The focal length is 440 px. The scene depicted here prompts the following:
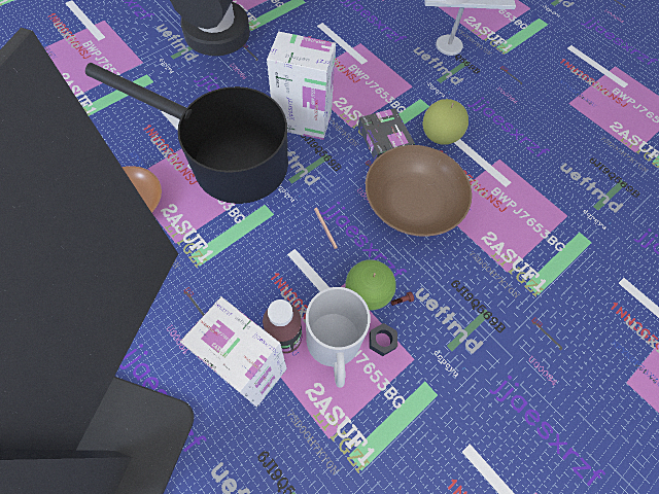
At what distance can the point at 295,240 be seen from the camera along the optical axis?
714mm

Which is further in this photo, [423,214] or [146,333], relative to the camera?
[423,214]

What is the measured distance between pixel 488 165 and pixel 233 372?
0.584 metres

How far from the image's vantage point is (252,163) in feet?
2.528

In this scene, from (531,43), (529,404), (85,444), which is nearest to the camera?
(85,444)

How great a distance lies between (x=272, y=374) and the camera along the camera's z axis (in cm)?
55.1

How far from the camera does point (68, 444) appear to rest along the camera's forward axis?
0.456 m

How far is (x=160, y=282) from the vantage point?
1.804ft

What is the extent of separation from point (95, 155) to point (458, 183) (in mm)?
559

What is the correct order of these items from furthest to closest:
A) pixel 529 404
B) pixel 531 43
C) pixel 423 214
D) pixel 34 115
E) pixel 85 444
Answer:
pixel 531 43
pixel 423 214
pixel 529 404
pixel 85 444
pixel 34 115

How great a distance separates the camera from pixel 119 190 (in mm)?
410

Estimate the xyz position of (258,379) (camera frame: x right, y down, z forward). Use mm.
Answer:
(-80, 150, 498)

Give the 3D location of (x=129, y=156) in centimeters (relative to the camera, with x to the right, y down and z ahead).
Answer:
(-35.1, -15.8, 77.0)

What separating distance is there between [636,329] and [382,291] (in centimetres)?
40.7

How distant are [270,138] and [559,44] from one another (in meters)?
0.659

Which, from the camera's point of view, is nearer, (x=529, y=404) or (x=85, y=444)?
(x=85, y=444)

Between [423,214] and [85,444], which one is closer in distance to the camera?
[85,444]

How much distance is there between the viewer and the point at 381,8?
0.963 m

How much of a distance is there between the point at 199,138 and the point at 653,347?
2.622 feet

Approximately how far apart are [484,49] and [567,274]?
20.02 inches

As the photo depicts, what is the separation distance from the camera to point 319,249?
0.709m

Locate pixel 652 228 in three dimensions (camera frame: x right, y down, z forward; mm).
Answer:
(553, -31, 752)

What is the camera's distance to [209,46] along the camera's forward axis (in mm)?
857
